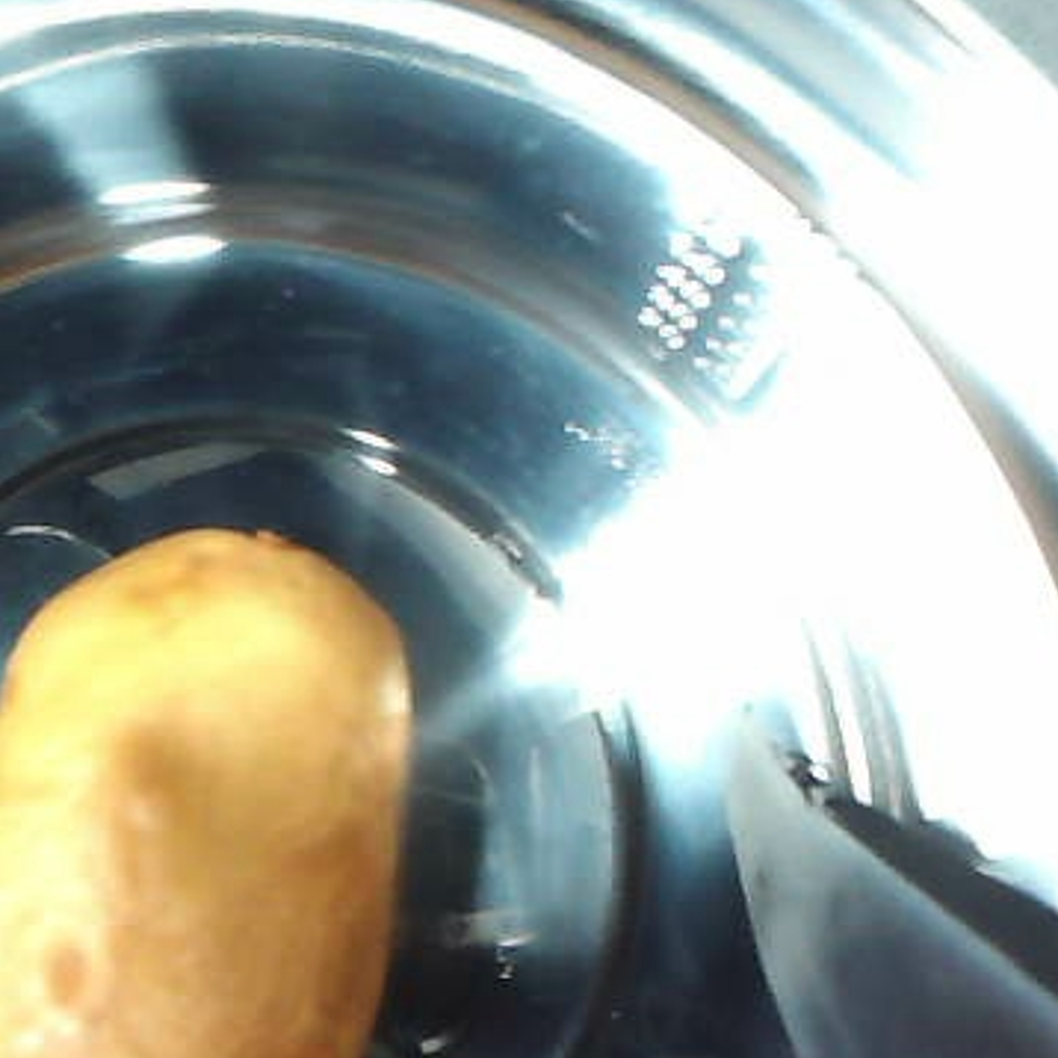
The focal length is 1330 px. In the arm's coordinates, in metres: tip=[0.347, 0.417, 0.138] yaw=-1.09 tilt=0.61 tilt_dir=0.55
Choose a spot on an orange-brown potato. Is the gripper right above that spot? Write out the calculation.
Orange-brown potato: at (166, 882)
Spot straight below the gripper: (355, 783)
Error right in the image ~ -0.020 m
Error up in the image ~ -0.010 m
Image right, in the arm's axes = (cos(yaw), sin(yaw)) = (cos(-1.09), sin(-1.09)) = (0.462, -0.887)
Image up, in the arm's axes = (-sin(yaw), cos(yaw)) = (0.887, 0.462)
Move = error right * image right + error up * image up = -0.020 * (0.462, -0.887) + (-0.010) * (0.887, 0.462) = (-0.018, 0.013) m
Goal = tip + move = (0.347, 0.417) + (-0.018, 0.013) = (0.329, 0.430) m
Length of the move = sqrt((-0.018)**2 + 0.013**2) = 0.022 m
Lined up (within 0.02 m)? 0.022 >= 0.02, so no
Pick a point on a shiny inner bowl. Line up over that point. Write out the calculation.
Shiny inner bowl: at (273, 169)
Spot straight below the gripper: (355, 783)
Error right in the image ~ -0.013 m
Error up in the image ~ 0.088 m
Image right, in the arm's axes = (cos(yaw), sin(yaw)) = (cos(-1.09), sin(-1.09)) = (0.462, -0.887)
Image up, in the arm's axes = (-sin(yaw), cos(yaw)) = (0.887, 0.462)
Move = error right * image right + error up * image up = -0.013 * (0.462, -0.887) + 0.088 * (0.887, 0.462) = (0.072, 0.052) m
Goal = tip + move = (0.347, 0.417) + (0.072, 0.052) = (0.419, 0.469) m
Length of the move = sqrt(0.072**2 + 0.052**2) = 0.089 m
Lined up before the move (within 0.02 m)? 0.089 >= 0.02, so no
